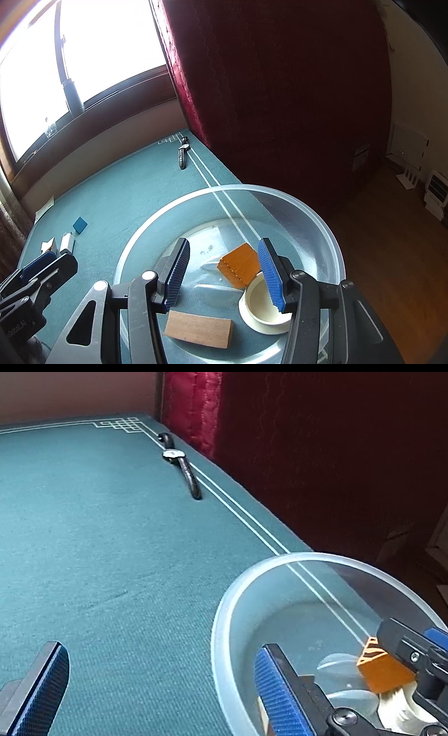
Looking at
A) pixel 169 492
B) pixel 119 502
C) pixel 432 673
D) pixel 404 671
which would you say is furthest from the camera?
pixel 169 492

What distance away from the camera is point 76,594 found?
9.34 inches

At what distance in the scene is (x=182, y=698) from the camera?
0.646ft

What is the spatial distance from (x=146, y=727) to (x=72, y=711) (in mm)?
44

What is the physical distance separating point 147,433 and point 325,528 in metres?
0.453

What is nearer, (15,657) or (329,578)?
(15,657)

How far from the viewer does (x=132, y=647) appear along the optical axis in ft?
0.710

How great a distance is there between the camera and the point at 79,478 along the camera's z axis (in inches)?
14.40

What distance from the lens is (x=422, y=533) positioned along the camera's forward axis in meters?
1.495

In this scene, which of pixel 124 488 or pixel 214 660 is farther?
pixel 124 488

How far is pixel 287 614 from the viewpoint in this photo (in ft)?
0.908

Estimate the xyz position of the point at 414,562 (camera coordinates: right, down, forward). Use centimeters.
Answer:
(110.0, 4.1, 175.0)

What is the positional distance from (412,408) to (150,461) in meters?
0.729

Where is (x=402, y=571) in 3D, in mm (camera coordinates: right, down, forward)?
(928, 87, 1601)

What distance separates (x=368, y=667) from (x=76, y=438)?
1.530 ft

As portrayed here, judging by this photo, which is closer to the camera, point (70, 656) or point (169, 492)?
point (70, 656)

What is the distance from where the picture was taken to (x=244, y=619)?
24.4cm

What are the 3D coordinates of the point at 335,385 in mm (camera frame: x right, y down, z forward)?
(203, -284, 524)

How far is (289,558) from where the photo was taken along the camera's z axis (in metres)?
0.281

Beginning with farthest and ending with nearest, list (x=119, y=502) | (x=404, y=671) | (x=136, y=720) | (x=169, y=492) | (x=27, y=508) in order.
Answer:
(x=169, y=492), (x=119, y=502), (x=27, y=508), (x=404, y=671), (x=136, y=720)

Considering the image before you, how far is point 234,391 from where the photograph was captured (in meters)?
0.437

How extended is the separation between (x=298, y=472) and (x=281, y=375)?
0.609 ft

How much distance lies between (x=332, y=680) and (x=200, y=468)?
1.046ft
